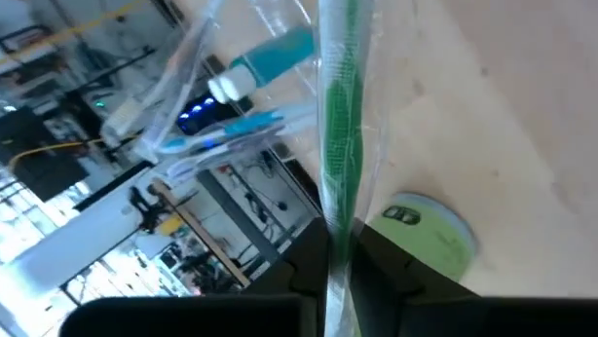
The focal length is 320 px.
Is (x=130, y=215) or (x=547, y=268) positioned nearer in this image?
(x=547, y=268)

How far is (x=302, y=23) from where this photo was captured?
287 mm

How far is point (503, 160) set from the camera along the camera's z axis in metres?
0.229

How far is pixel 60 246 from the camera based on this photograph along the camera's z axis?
9.579ft

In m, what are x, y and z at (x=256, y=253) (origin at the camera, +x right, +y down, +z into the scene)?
(-0.426, 0.861, 3.182)

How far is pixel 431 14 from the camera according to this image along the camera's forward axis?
20.1 centimetres

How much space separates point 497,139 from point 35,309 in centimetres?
390.6

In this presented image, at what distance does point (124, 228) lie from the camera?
10.060 feet

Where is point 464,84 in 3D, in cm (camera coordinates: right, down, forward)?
(11.4, -5.8, 21.5)

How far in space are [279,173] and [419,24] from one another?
263.0 cm

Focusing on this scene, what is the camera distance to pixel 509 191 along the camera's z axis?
0.240 m

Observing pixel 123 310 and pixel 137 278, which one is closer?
pixel 123 310

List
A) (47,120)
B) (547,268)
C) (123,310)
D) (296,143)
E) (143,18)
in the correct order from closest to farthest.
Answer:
(123,310) < (547,268) < (296,143) < (47,120) < (143,18)

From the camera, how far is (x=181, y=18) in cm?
43.6

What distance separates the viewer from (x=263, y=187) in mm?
3189

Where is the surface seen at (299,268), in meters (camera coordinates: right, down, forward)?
(0.000, 0.022, 0.069)

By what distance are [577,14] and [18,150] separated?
2.726 m

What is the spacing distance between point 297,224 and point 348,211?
10.678ft

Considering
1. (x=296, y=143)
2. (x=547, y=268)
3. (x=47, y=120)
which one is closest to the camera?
(x=547, y=268)

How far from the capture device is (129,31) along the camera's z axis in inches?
121.54

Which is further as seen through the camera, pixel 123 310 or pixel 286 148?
pixel 286 148

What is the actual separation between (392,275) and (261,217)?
10.049 feet

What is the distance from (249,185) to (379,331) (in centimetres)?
290.4
